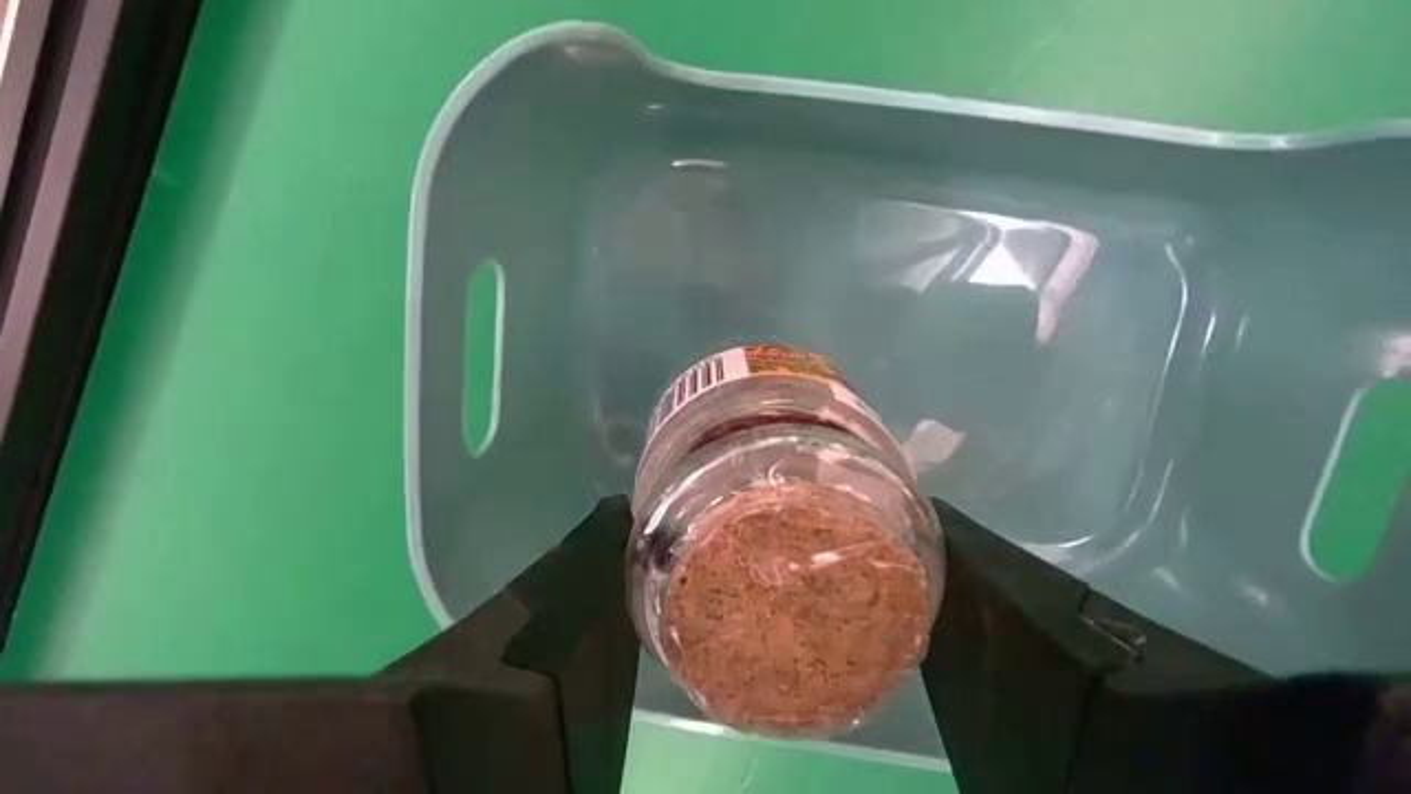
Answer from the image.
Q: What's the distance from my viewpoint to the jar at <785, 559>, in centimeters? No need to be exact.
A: 8 centimeters
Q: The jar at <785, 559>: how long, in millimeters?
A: 57 millimeters
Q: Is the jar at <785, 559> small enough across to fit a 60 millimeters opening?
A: Yes
